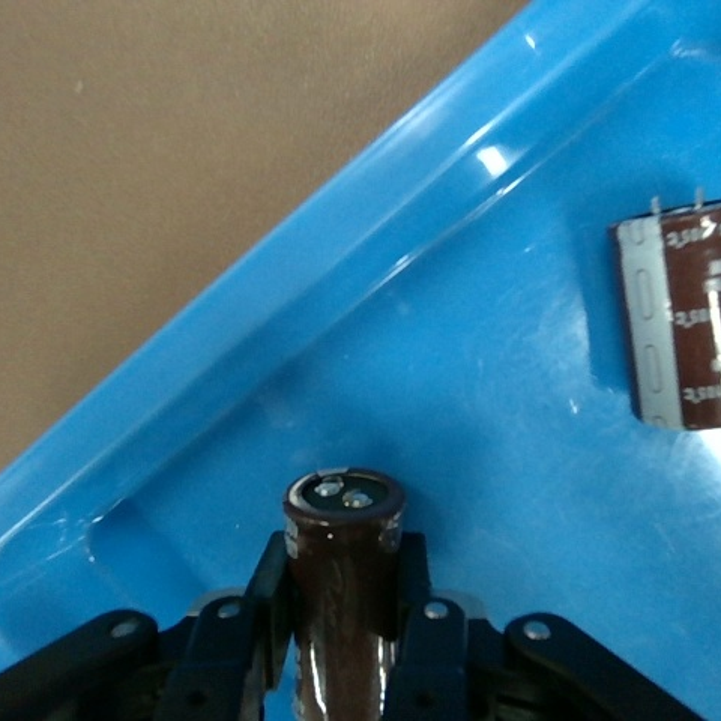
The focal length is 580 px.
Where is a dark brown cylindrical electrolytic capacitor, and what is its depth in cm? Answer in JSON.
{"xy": [694, 259], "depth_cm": 11.3}
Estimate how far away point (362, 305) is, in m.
0.149
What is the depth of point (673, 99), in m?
0.132
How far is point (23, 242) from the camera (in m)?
0.157
